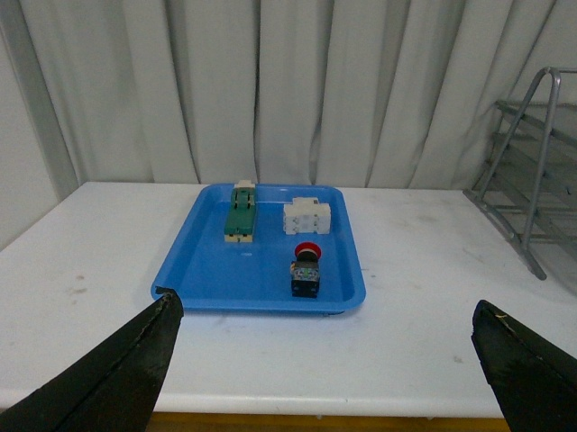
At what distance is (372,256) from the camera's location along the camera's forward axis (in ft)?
1.813

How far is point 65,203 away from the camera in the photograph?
674mm

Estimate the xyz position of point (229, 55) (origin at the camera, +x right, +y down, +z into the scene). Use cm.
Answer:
(-9.9, -28.0, 60.2)

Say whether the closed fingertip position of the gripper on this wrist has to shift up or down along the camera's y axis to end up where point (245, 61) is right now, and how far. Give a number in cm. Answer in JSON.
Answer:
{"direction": "up", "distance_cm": 29.3}

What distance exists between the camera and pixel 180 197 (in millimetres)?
700

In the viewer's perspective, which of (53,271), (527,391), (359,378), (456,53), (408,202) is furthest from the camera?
(408,202)

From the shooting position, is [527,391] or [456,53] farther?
[456,53]

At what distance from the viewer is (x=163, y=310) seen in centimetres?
8.8

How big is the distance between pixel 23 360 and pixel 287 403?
0.942 feet

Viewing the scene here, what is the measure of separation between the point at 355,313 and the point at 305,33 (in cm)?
44.4

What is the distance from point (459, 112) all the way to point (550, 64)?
15.9cm

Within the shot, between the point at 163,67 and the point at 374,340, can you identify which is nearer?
the point at 374,340

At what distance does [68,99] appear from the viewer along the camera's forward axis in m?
0.648

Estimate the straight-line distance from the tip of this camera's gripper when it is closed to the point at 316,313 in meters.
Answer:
0.363

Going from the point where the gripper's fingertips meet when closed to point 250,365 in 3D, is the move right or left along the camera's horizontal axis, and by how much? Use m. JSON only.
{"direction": "left", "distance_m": 0.050}

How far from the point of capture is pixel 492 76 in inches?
24.11

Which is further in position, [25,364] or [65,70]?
[65,70]

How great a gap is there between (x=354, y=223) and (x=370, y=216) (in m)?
0.040

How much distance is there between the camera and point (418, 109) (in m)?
0.654

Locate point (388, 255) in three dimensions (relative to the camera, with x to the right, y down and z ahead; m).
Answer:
(0.154, 0.052, 0.557)

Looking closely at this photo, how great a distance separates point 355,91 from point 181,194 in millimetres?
382

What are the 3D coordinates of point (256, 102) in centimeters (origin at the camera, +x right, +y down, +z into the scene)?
(-5.9, -22.0, 66.3)

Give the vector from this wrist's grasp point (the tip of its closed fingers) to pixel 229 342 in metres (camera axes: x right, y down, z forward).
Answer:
(-0.076, 0.117, 0.309)

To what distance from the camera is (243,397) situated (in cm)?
35.2

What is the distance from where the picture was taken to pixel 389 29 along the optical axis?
58.0cm

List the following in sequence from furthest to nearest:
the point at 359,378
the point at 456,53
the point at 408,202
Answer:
the point at 408,202
the point at 456,53
the point at 359,378

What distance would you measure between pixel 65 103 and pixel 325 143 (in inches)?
19.10
